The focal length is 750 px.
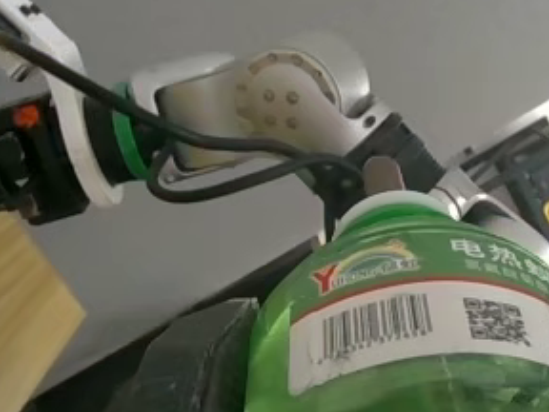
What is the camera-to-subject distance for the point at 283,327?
8.2 centimetres

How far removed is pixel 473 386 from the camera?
0.217 ft

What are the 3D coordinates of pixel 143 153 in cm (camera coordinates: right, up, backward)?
(-6.3, 2.5, -37.9)

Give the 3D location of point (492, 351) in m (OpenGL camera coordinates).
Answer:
(0.020, -0.013, -0.066)

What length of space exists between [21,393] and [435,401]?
45.6 cm

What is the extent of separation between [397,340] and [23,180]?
1.135 feet

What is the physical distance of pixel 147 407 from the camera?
0.070m

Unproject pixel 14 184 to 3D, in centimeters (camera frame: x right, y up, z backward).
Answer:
(-12.7, 1.0, -38.8)

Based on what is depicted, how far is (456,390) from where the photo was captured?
6.6cm

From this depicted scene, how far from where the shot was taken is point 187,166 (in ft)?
1.257

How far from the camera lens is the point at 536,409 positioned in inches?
2.64

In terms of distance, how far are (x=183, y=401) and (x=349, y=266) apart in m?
0.024

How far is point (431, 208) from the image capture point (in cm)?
13.6

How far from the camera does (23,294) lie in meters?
0.544

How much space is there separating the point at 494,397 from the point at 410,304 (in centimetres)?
1.2

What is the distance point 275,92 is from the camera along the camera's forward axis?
1.228 feet

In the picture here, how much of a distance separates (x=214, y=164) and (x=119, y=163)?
46mm
